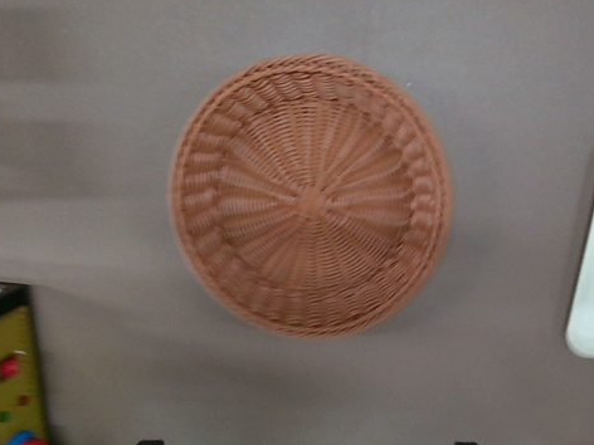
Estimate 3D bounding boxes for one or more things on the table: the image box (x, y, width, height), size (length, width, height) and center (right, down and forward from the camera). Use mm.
1. brown wicker basket: [171, 55, 281, 282], [281, 281, 60], [16, -20, 541] mm

